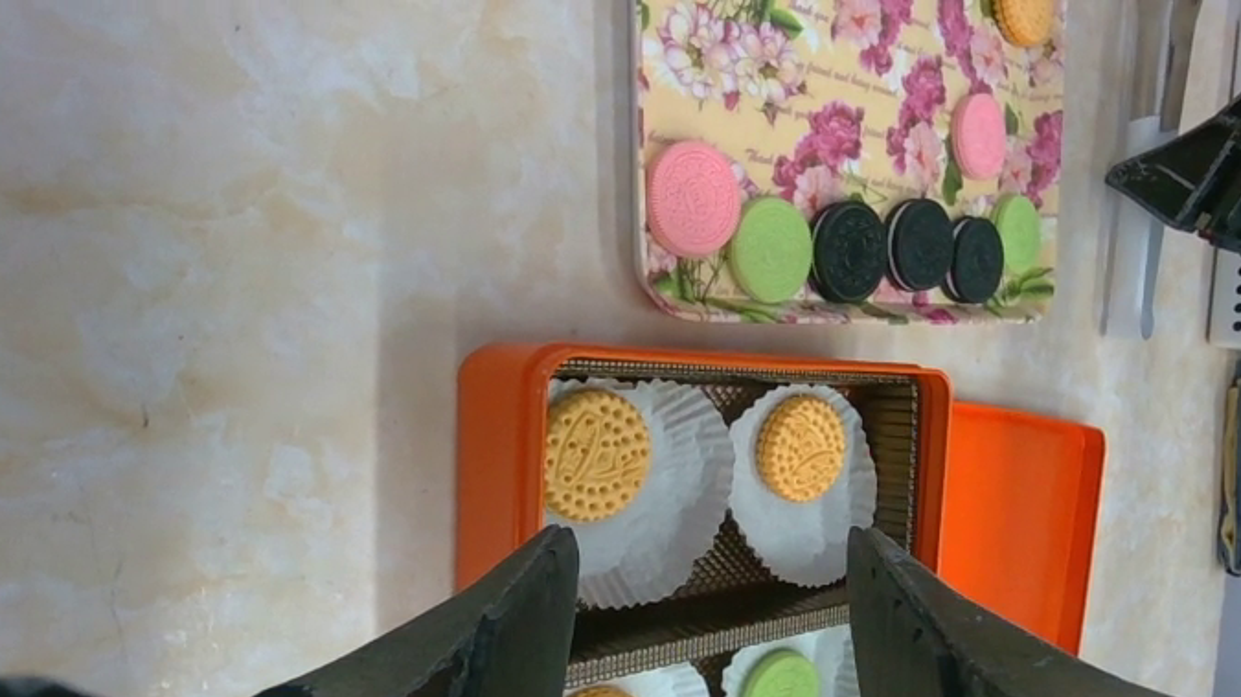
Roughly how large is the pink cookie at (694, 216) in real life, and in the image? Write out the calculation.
Real size ≈ 4.5 cm
Opposite edges: (694, 142), (694, 258)
Size in pixels = 258 - 142 = 116 px
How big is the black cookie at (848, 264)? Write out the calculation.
Real size ≈ 4.5 cm
Opposite edges: (847, 302), (851, 201)
Size in pixels = √((851 - 847)² + (302 - 201)²) = 101 px
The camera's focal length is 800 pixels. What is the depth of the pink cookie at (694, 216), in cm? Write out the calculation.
Distance from the camera = focal length · real size / size in pixels = 800 · 4.5 / 116 = 31.0 cm
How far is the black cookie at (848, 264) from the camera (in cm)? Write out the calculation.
Distance from the camera = focal length · real size / size in pixels = 800 · 4.5 / 101 = 35.6 cm
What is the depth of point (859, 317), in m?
0.38
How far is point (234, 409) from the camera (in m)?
0.23
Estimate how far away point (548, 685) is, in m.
0.12
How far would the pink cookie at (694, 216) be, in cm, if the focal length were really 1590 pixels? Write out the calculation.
Distance from the camera = focal length · real size / size in pixels = 1590 · 4.5 / 116 = 61.7 cm
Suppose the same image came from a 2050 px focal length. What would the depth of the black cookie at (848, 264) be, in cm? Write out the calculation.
Distance from the camera = focal length · real size / size in pixels = 2050 · 4.5 / 101 = 91.3 cm
